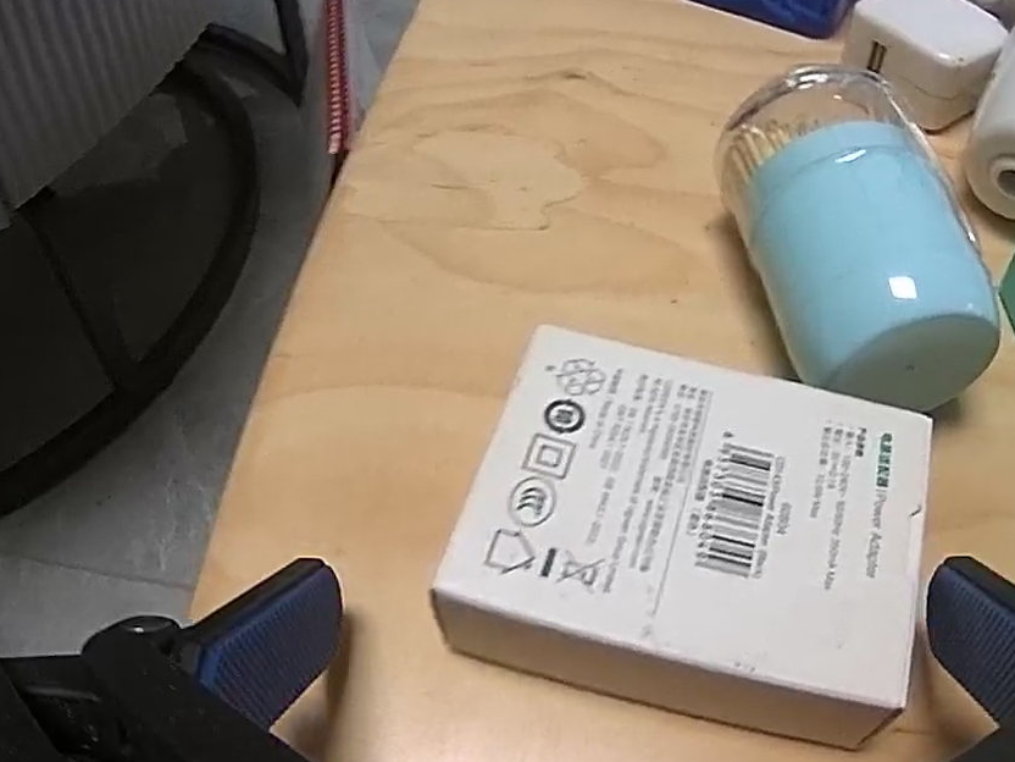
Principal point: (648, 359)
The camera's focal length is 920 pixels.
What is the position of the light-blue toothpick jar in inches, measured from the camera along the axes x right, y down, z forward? (1.6, -0.9, 6.6)
